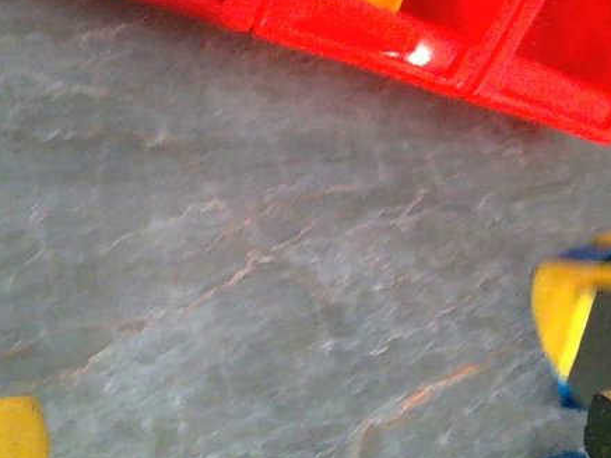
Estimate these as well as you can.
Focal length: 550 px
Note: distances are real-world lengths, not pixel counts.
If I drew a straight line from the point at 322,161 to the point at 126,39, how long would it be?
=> 0.107 m
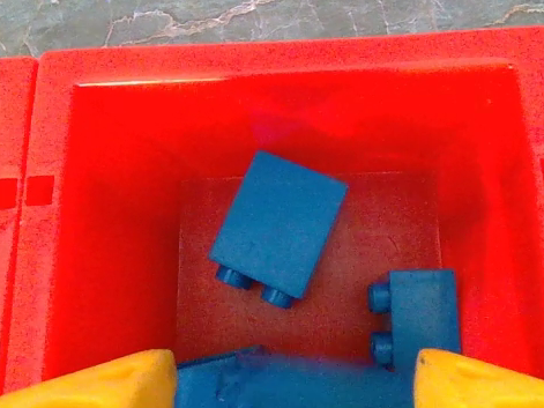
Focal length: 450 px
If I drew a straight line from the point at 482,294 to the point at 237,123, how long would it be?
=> 0.083 m
